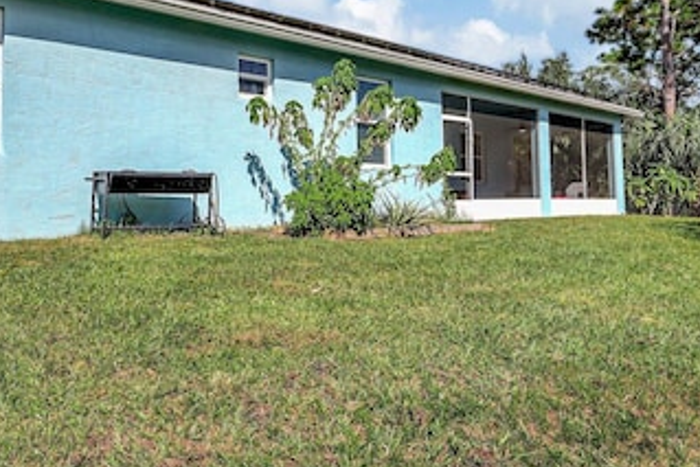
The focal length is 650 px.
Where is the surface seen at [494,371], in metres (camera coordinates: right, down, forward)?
(0.79, 0.74, 3.86)

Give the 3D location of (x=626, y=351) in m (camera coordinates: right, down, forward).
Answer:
(1.71, 0.71, 4.39)

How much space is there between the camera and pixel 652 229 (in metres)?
11.2

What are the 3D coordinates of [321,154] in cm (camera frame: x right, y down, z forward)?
(-48, -129, 1034)

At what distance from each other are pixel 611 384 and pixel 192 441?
7.43 ft

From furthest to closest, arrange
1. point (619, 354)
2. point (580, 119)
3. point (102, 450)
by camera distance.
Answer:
point (580, 119)
point (619, 354)
point (102, 450)

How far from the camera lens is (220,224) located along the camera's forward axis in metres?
9.33

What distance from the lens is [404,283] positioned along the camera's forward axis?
602 cm

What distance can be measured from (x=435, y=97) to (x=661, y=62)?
15.8m

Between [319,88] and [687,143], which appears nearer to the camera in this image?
[319,88]

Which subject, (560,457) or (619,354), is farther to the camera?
(619,354)

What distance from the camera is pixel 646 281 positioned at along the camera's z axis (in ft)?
21.6

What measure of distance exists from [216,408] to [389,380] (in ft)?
3.12

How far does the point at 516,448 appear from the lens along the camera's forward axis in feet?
9.88

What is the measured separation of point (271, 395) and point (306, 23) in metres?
9.97

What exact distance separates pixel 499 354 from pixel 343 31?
9742 millimetres

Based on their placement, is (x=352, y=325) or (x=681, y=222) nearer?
(x=352, y=325)

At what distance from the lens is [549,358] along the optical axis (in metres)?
4.14

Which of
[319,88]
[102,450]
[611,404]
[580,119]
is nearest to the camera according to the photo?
[102,450]

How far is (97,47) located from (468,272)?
5.49 meters

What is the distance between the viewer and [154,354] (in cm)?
389

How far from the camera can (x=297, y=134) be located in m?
10.2

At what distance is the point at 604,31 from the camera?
2622cm
